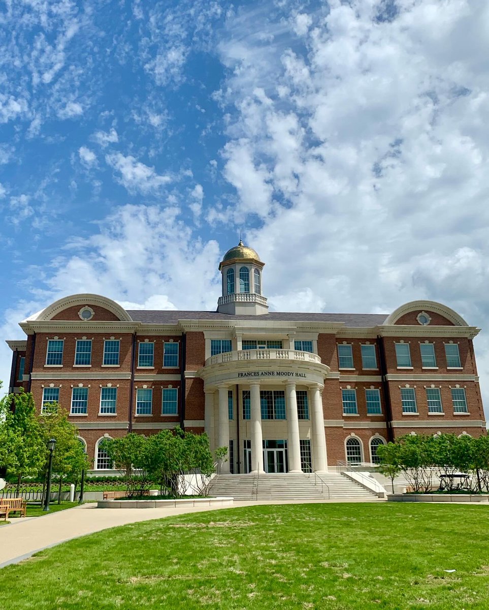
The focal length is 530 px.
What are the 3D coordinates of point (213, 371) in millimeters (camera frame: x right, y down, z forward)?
(-2290, 4936, 39469)

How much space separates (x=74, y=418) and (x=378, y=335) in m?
25.7

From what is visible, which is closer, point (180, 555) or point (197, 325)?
point (180, 555)

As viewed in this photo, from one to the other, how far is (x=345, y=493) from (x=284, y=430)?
28.6 ft

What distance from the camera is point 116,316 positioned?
1704 inches

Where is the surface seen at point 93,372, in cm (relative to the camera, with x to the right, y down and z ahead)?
(-1184, 528, 4191)

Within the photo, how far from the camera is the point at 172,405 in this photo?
42469mm

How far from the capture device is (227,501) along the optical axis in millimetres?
27641

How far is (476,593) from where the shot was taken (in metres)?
7.79

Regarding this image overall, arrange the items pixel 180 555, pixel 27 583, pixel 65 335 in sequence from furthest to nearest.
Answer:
pixel 65 335
pixel 180 555
pixel 27 583

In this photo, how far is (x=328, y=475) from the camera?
3509 centimetres

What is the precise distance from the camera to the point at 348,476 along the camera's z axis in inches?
1383

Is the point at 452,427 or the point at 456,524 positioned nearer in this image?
the point at 456,524

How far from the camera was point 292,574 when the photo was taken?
9.21m

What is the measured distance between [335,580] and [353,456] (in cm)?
3567

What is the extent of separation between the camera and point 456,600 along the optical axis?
24.6 ft

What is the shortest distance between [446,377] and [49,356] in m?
32.6

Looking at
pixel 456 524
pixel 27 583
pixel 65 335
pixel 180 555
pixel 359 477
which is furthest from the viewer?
pixel 65 335

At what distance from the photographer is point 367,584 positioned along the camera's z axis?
27.7ft

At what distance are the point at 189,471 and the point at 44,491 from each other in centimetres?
833

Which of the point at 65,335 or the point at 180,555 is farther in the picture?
the point at 65,335

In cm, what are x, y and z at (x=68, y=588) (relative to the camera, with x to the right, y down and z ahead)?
(-274, 440, 829)

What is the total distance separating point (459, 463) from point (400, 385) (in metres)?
14.3
